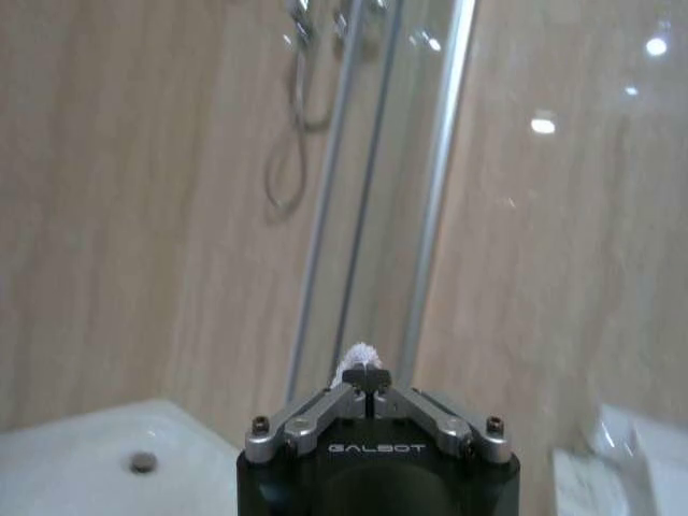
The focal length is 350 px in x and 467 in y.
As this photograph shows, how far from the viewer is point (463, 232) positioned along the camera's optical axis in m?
0.849

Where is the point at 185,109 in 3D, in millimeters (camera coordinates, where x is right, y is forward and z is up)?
(-521, 1103, 372)

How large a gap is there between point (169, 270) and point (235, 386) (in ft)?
1.216

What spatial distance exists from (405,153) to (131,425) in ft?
3.342

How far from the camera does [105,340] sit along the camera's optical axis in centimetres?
99.3

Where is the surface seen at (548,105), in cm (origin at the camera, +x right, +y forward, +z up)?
(45.8, 78.8, 27.2)

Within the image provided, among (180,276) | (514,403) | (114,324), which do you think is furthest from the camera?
(180,276)

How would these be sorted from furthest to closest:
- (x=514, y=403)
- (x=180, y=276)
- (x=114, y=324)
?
(x=180, y=276)
(x=114, y=324)
(x=514, y=403)

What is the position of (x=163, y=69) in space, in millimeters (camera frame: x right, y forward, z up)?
(-543, 1013, 430)

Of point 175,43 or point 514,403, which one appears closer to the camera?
point 514,403

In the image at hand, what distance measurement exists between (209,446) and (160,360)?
29.6cm

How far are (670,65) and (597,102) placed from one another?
5.03 inches

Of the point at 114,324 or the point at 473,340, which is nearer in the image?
the point at 473,340

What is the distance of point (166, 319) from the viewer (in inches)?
46.16

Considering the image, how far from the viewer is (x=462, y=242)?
84.9cm

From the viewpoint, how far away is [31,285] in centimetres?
81.2

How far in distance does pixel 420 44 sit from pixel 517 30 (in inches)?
9.27

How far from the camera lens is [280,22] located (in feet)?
3.645

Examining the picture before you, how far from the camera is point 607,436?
1.886 feet

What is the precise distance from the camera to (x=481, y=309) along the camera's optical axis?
0.823m

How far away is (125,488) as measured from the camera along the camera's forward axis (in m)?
0.878

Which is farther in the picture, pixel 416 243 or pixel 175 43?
pixel 175 43

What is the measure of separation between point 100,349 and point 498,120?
1.168m
